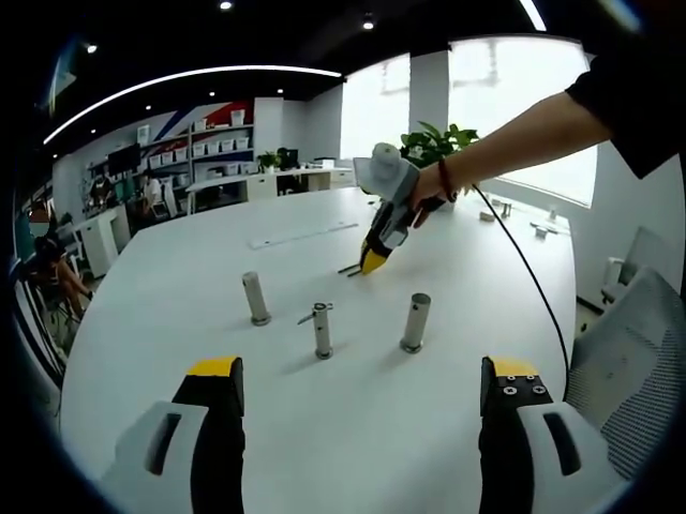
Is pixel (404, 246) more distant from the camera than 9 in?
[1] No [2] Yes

[2] Yes

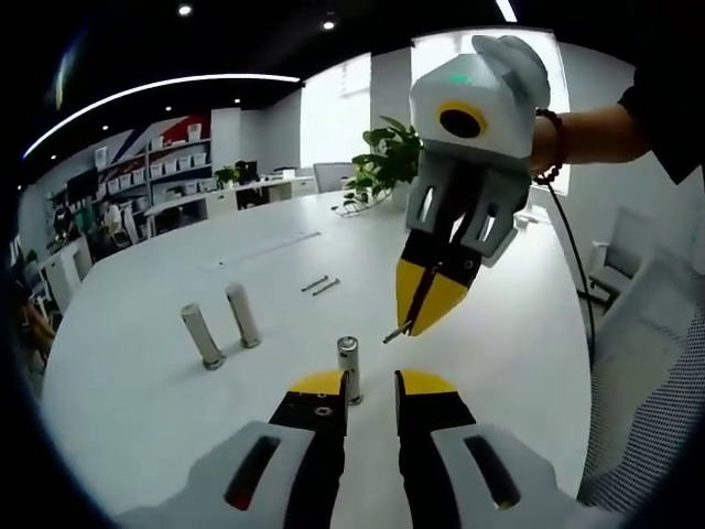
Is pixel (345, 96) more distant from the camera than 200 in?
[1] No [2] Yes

[1] No

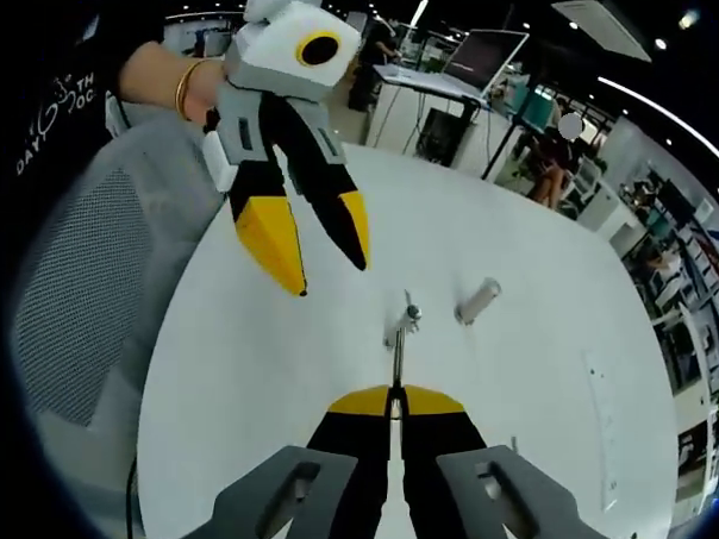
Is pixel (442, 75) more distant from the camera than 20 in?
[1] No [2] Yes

[2] Yes

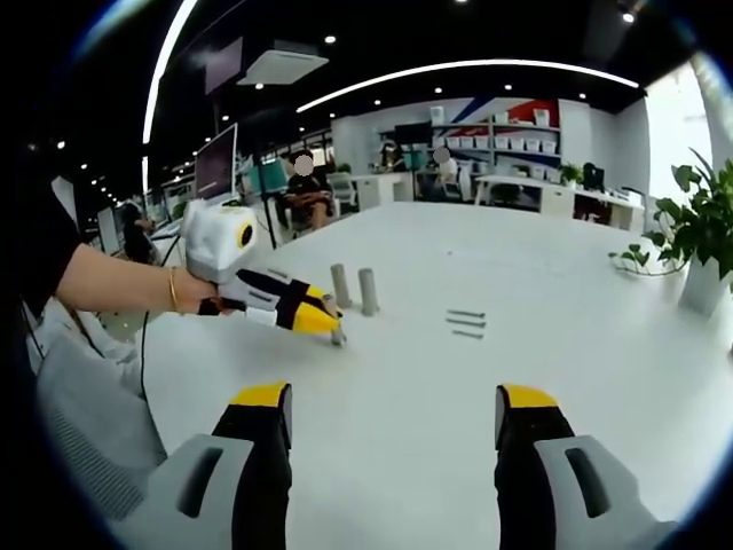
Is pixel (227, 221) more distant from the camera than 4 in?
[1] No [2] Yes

[2] Yes

